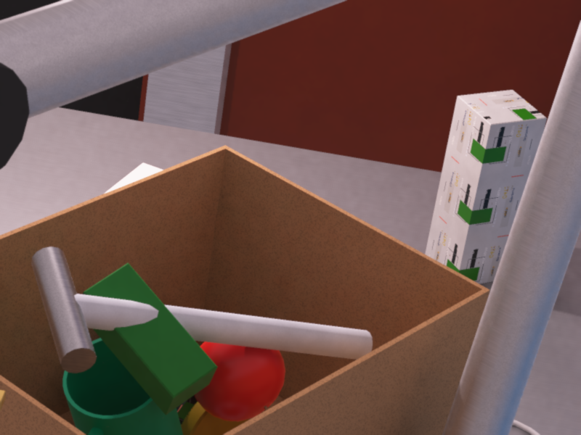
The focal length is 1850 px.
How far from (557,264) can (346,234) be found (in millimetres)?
272

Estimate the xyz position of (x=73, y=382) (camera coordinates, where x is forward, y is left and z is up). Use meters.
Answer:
(1.481, 0.173, -0.132)

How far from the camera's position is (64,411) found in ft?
5.449

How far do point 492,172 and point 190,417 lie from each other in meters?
0.493

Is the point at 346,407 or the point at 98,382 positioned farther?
the point at 98,382

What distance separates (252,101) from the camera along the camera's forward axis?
3102 millimetres

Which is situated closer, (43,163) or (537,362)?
(537,362)

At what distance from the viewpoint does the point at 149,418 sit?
144.9cm

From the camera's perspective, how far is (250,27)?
0.992 m

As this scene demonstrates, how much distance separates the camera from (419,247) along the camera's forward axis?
2011mm

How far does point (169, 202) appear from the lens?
5.399 ft

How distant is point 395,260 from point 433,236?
40.0 cm

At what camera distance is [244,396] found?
1492mm

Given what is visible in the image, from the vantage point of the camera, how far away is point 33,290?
155.1cm

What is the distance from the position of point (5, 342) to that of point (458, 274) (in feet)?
1.258

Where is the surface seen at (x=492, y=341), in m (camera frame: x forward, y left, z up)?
(1.410, -0.153, -0.094)

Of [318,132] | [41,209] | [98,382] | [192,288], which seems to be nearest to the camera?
[98,382]

